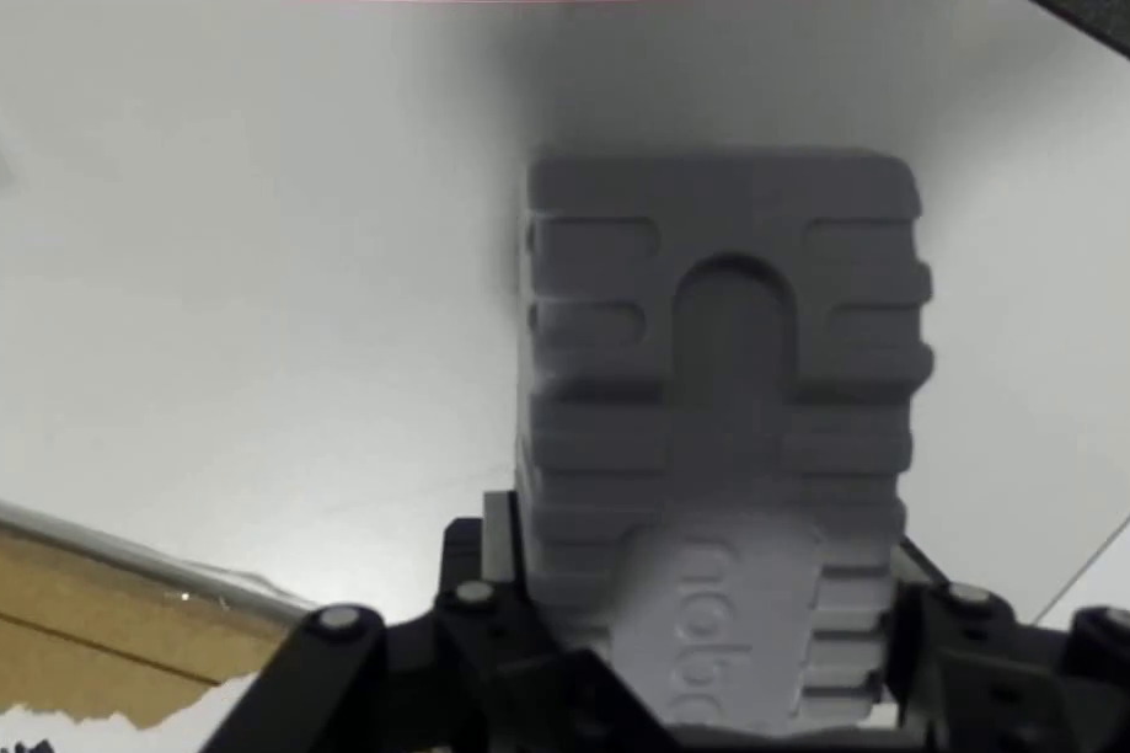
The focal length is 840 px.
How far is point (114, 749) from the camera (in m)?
0.237
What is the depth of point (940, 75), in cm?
16.6
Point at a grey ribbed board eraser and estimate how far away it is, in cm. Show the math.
Position in the image: (727, 281)
Edges: (519, 434), (910, 444)
Span in pixels = sqrt((910 - 519)^2 + (444 - 434)^2) = 391 px
Physical span ≈ 5.8 cm
Distance from the camera = focal length * physical span / span in pixels = 840 * 5.8 / 391 = 12.5 cm
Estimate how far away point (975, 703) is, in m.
0.093
